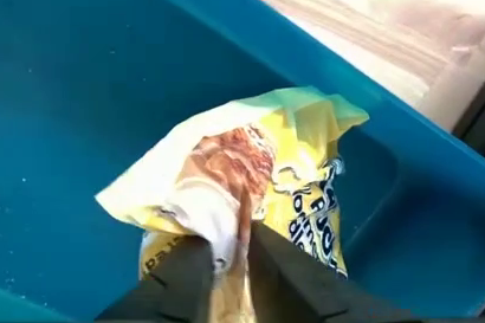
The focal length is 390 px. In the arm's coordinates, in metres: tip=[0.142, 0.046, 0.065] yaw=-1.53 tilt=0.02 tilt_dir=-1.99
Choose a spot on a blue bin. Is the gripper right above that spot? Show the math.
Blue bin: at (14, 75)
Spot straight below the gripper: (237, 244)
Offset right in the picture ≈ -0.088 m
Offset up in the picture ≈ 0.039 m
Picture right, in the arm's axes = (cos(yaw), sin(yaw)) = (cos(-1.53), sin(-1.53)) = (0.041, -0.999)
Picture up, in the arm's axes = (-sin(yaw), cos(yaw)) = (0.999, 0.041)
Move = offset right * picture right + offset up * picture up = -0.088 * (0.041, -0.999) + 0.039 * (0.999, 0.041) = (0.035, 0.090) m
New position = tip + move = (0.142, 0.046) + (0.035, 0.090) = (0.177, 0.136) m
Length of the move = sqrt(0.035^2 + 0.090^2) = 0.097 m
Lined up (within 0.02 m)? 0.097 >= 0.02, so no
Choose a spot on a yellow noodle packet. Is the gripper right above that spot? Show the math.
Yellow noodle packet: at (245, 163)
Spot straight below the gripper: (237, 244)
Offset right in the picture ≈ 0.001 m
Offset up in the picture ≈ 0.024 m
Picture right, in the arm's axes = (cos(yaw), sin(yaw)) = (cos(-1.53), sin(-1.53)) = (0.041, -0.999)
Picture up, in the arm's axes = (-sin(yaw), cos(yaw)) = (0.999, 0.041)
Move = offset right * picture right + offset up * picture up = 0.001 * (0.041, -0.999) + 0.024 * (0.999, 0.041) = (0.024, 0.000) m
New position = tip + move = (0.142, 0.046) + (0.024, 0.000) = (0.166, 0.046) m
Length of the move = sqrt(0.024^2 + 0.000^2) = 0.024 m
Lined up (within 0.02 m)? 0.024 >= 0.02, so no
